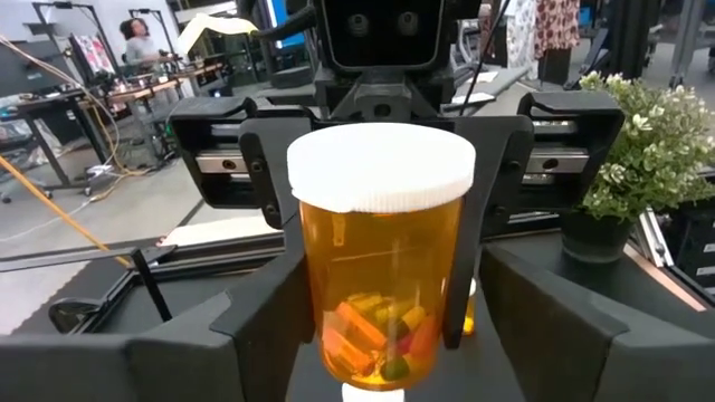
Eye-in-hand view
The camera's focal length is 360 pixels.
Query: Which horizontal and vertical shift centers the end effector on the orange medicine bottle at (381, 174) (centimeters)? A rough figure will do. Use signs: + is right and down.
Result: [-1, -4]
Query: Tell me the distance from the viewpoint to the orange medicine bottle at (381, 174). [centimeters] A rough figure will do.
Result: 8
